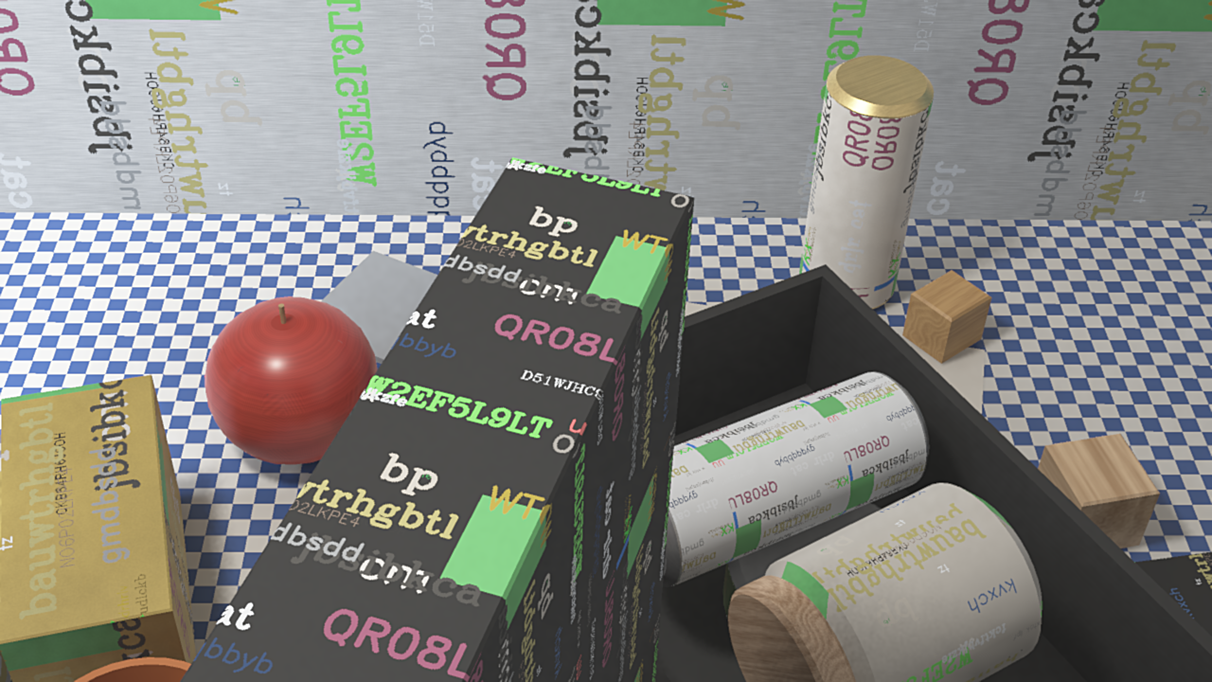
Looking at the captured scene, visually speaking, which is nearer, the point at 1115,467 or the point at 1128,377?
the point at 1115,467

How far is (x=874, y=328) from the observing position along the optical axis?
2.382 feet

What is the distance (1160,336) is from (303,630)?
25.34 inches

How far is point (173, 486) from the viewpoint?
70.5 centimetres

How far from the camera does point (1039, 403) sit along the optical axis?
799mm

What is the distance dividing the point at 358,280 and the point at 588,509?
0.496 metres

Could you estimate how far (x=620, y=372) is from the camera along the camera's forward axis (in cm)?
37.5

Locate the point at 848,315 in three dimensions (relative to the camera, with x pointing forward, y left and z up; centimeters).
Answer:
(74.2, -11.6, 1.2)

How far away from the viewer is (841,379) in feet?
2.519

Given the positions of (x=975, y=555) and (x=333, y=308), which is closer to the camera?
(x=975, y=555)

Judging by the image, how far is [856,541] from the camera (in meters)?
0.591

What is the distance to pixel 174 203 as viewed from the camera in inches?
45.77

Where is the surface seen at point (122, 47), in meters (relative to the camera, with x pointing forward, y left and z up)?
(1.072, 0.332, 0.201)

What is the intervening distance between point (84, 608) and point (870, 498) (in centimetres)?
32.3

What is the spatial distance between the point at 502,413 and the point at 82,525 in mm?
328

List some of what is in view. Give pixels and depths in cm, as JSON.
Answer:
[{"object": "can", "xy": [866, 172], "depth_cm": 78.0}]

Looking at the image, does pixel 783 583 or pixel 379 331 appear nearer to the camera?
pixel 783 583

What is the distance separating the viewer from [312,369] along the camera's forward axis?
708 mm
